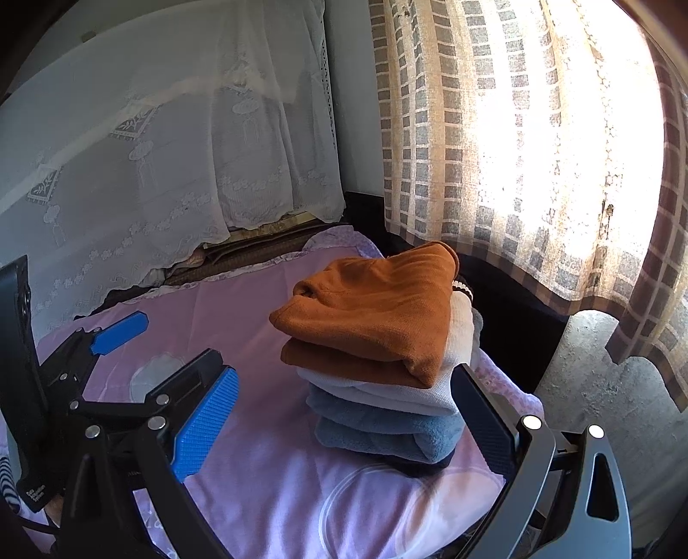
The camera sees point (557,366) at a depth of 45.4 cm.
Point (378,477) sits 26.5 cm from the camera.
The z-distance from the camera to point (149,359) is 48.7 cm.
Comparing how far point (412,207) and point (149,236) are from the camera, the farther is point (149,236).
